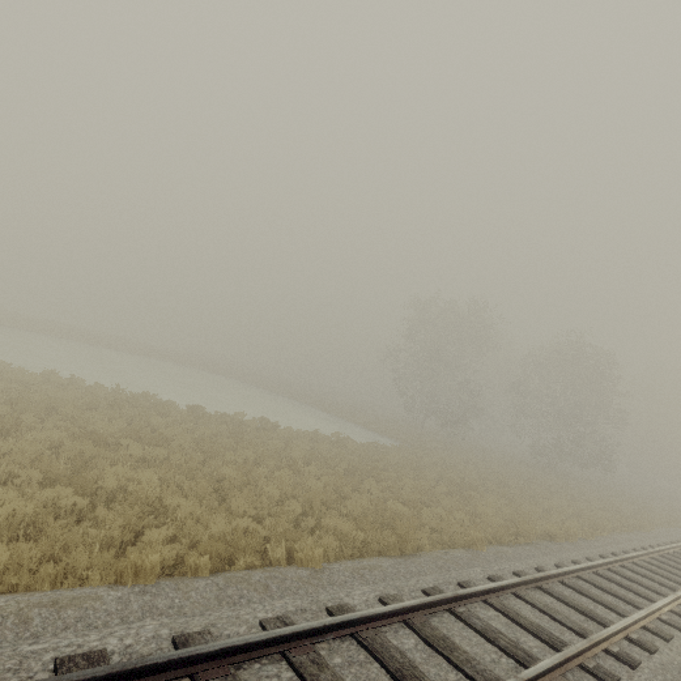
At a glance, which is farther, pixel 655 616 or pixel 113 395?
pixel 113 395

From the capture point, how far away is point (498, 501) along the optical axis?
61.2 feet

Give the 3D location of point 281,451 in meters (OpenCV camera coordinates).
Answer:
(-2.27, 4.30, 15.92)

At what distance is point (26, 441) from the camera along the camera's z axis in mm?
9546

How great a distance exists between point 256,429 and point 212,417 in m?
1.97

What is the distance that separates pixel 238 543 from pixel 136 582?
2.11 m

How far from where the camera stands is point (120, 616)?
471cm

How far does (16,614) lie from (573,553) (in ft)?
44.4

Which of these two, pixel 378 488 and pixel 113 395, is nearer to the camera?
pixel 378 488

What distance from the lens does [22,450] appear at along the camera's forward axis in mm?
8841

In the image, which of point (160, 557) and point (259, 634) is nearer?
point (259, 634)

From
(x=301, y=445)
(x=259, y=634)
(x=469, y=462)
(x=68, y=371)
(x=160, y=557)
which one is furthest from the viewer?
(x=469, y=462)

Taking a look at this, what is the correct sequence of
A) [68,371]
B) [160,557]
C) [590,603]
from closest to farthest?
[160,557] → [590,603] → [68,371]

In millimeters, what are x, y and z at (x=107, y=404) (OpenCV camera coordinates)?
(-8474, 2376, 14943)

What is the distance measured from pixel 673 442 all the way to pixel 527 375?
1167 inches

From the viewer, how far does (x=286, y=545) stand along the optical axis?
8.26m

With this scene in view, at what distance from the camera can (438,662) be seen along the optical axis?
535cm

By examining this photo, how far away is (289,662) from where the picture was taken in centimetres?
452

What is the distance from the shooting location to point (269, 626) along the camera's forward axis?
196 inches

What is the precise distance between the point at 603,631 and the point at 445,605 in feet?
9.14
